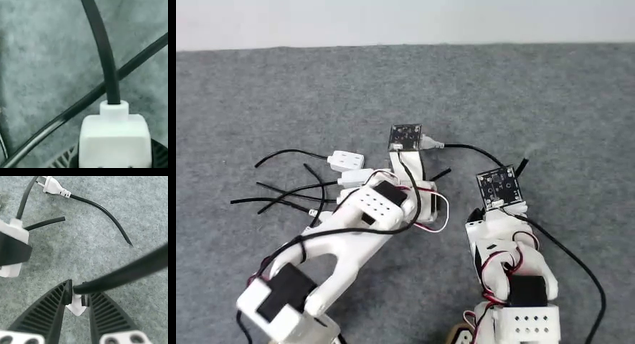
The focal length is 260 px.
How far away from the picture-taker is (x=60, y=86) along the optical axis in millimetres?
124

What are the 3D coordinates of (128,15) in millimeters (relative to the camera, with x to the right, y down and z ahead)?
(19, -30, 113)

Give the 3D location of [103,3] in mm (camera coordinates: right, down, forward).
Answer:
(8, -35, 113)

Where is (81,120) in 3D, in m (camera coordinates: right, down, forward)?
(-0.001, 0.018, 0.125)

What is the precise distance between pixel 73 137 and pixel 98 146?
33 mm

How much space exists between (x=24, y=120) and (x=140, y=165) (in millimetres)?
60

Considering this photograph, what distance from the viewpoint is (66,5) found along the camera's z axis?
0.119 m

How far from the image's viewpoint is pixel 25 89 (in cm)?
12.3

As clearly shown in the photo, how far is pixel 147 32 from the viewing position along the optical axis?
0.114 meters

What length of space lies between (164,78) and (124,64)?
0.80 inches

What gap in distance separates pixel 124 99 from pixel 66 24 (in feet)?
0.142

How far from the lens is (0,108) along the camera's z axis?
123 millimetres

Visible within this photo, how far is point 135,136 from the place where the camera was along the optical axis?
0.092 m

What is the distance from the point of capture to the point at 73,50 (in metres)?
0.122

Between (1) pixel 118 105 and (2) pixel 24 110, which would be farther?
(2) pixel 24 110

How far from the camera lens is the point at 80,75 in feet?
0.404

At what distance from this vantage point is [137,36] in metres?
0.115

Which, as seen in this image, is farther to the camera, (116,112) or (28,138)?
(28,138)

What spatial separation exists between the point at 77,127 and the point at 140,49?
48 millimetres

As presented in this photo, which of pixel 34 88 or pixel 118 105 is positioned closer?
pixel 118 105

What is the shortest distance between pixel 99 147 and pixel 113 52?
0.147 feet
